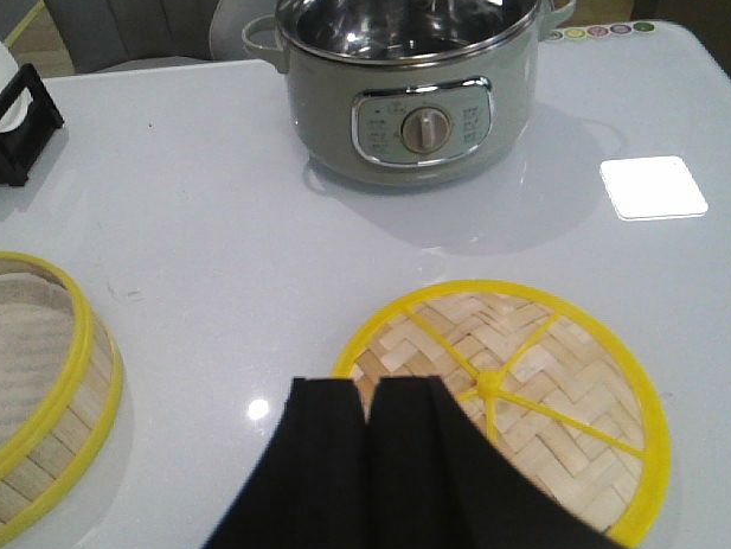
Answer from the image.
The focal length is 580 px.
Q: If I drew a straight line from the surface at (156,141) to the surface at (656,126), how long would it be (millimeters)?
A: Approx. 539mm
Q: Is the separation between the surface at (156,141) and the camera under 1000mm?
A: Yep
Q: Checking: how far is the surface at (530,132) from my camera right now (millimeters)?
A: Approx. 615mm
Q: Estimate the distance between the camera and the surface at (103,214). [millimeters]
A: Approx. 586mm
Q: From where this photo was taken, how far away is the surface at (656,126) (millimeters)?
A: Approx. 603mm
